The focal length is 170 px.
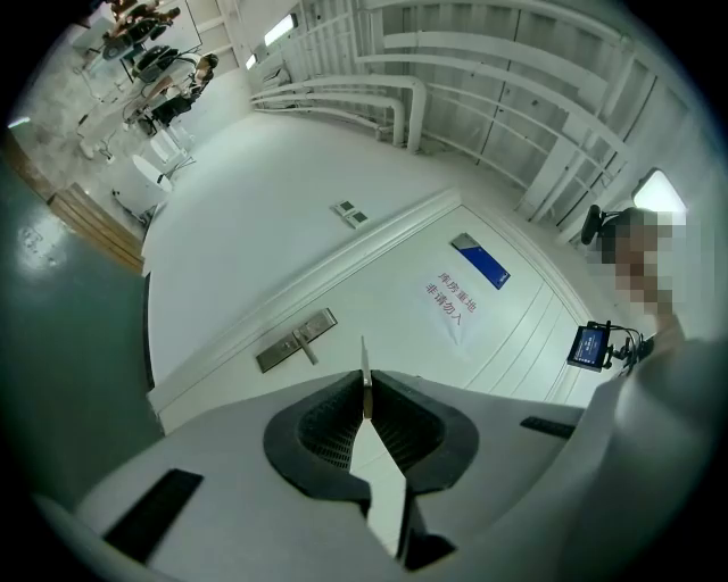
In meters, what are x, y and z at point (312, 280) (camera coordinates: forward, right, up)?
(0.649, -0.197, 0.030)

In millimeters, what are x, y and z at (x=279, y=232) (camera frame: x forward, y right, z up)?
(794, -421, 280)

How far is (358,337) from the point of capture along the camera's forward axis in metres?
0.569

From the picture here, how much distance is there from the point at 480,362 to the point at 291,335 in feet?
2.195

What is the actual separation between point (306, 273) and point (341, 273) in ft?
0.457

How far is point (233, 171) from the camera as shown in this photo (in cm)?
124.2

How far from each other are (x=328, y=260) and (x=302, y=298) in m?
0.179

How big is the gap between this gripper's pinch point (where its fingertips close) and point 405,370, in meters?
0.471

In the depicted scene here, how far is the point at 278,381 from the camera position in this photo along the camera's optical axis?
52.1cm

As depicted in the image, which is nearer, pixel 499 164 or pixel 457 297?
pixel 457 297

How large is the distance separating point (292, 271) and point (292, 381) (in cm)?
43.0

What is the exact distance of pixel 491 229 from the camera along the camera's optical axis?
72.2cm

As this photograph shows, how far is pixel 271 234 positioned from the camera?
795 mm

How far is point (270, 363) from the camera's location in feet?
1.788

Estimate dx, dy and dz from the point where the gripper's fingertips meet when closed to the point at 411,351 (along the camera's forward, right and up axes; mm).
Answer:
(425, 150, -157)

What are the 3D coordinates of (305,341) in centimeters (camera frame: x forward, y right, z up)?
(56.8, -20.1, -18.8)

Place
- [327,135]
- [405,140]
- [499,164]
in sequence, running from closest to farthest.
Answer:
1. [499,164]
2. [405,140]
3. [327,135]

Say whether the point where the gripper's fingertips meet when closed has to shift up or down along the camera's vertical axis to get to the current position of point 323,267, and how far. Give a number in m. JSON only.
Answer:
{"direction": "up", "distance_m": 0.133}

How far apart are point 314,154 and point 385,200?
855 millimetres

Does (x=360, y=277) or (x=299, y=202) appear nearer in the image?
(x=360, y=277)

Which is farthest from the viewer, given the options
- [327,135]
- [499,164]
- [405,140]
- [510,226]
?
[327,135]

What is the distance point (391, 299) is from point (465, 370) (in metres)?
0.355

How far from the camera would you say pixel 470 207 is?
0.782 metres

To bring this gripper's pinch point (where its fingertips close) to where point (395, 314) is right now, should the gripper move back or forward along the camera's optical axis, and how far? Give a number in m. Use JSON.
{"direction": "forward", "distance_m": 0.481}

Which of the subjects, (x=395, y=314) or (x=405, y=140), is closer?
(x=395, y=314)

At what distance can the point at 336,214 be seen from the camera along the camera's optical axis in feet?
2.657

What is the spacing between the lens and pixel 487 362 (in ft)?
1.617
